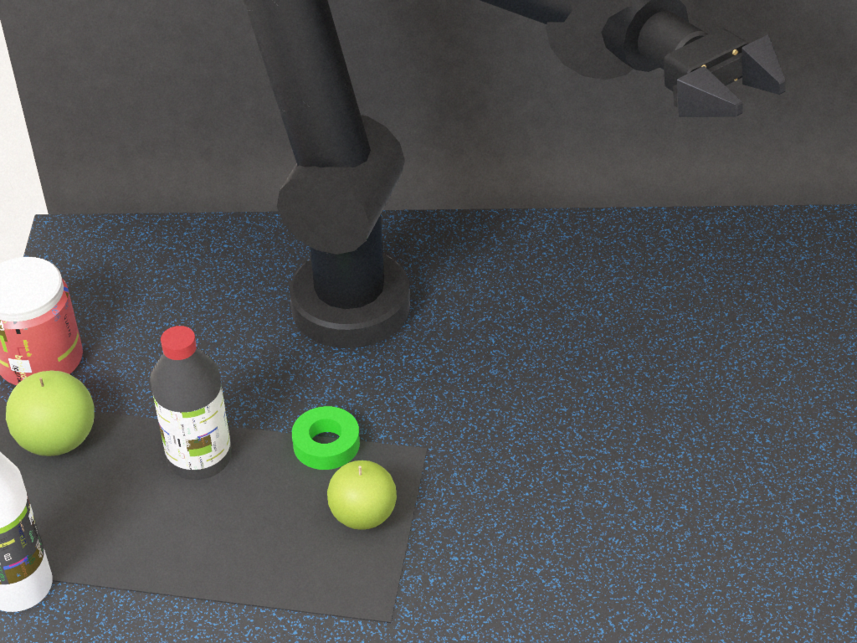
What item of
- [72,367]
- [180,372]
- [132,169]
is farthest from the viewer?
[132,169]

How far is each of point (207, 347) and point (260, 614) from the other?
0.338m

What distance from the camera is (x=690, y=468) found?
147.9 cm

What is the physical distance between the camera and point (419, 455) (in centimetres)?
149.4

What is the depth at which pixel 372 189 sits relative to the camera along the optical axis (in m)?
1.479

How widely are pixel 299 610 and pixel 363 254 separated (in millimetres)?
370

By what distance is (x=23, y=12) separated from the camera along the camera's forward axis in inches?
65.50

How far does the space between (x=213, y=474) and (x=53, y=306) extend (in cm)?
22.9

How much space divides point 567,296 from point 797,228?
0.919 feet

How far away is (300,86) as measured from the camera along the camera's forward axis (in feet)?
4.622

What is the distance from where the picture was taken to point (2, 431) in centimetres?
152.5

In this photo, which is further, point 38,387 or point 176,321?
point 176,321

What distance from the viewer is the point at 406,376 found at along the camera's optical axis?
5.155 ft

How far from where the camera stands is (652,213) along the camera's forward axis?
68.66 inches

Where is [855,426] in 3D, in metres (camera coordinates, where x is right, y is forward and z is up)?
(0.415, 1.513, -0.102)

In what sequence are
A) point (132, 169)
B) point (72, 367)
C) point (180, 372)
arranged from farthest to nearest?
point (132, 169), point (72, 367), point (180, 372)

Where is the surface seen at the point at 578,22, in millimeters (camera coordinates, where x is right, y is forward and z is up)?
(136, 1410, 270)

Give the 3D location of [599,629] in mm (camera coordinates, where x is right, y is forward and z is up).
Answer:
(148, 1352, -267)

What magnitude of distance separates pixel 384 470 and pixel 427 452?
0.089 meters

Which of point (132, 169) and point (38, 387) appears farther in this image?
point (132, 169)

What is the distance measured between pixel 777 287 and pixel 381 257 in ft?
1.398

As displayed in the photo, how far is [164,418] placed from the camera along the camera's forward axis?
142.6 centimetres

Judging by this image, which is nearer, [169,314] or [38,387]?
[38,387]
